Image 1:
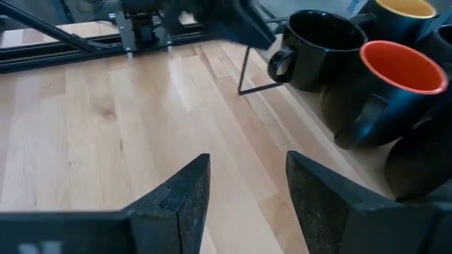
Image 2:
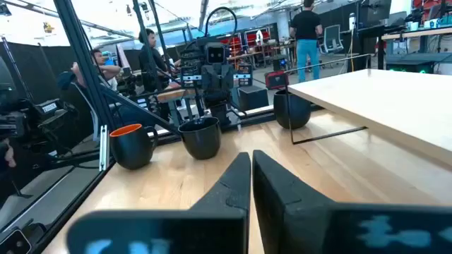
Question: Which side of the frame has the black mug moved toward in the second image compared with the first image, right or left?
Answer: left

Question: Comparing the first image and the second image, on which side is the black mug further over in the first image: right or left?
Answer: right

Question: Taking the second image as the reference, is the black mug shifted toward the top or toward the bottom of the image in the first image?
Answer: toward the top

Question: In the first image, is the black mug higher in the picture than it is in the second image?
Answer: yes

